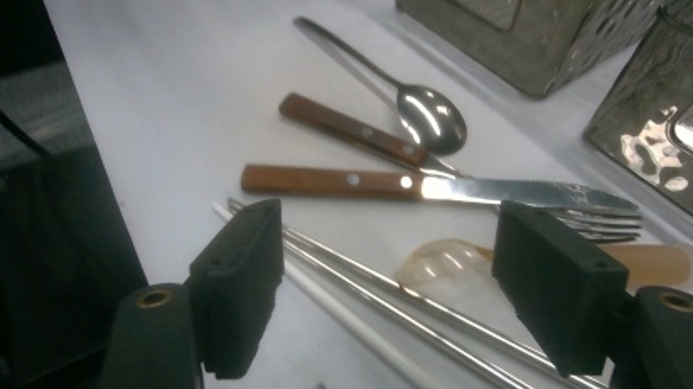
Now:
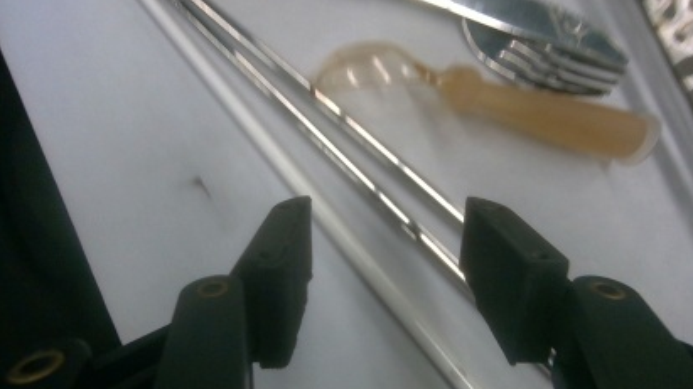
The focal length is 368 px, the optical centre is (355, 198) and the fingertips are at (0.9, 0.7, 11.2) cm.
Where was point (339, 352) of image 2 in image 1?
out of view
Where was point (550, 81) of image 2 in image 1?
[586, 236]
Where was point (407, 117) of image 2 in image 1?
[481, 291]
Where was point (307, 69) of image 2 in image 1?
[394, 273]
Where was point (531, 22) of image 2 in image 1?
[549, 198]
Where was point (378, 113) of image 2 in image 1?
[458, 294]
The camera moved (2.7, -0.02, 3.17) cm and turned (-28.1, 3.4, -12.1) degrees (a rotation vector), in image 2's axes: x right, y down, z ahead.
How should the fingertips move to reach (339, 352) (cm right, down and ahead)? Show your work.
Same point in image 1: out of view, so can't triangulate
Estimated depth ≈ 13.3 cm
Right of the camera = (x - centre x) · depth / focal length = (339 - 355) · 13.3 / 368 = -0.6 cm
Down from the camera = (y - centre y) · depth / focal length = (352 - 198) · 13.3 / 368 = 5.6 cm
From the fingertips = (right, down, depth) - fingertips = (-0.6, 5.6, 13.3) - (0.9, 0.7, 11.2) = (-1.5, 4.9, 2.1) cm
Would the fingertips close on that exact spot? no
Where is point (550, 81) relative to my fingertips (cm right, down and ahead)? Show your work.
Same point in image 1: (586, 236)
Lens distortion: small
Corrected for the turn = (586, 236) rotated by (28.1, -3.4, 12.1) degrees = (571, 99)
Disparity in x = 571 - 550 = 21 px
Pixels from centre = 571 - 355 = 216 px
Depth = (focal length · move right - pixels from centre · move ahead) / disparity = (368 · 2.7 - 216 · 3.17) / 21 = (993.6 - 684.72) / 21 = 308.88 / 21 = 14.7 cm
Right of the camera = (x - centre x) · depth / focal length = (550 - 355) · 14.7 / 368 = 7.8 cm
Down from the camera = (y - centre y) · depth / focal length = (81 - 198) · 14.7 / 368 = -4.7 cm
From the fingertips = (right, down, depth) - fingertips = (7.8, -4.7, 14.7) - (0.9, 0.7, 11.2) = (6.9, -5.4, 3.5) cm
Would the fingertips close on that exact spot? no
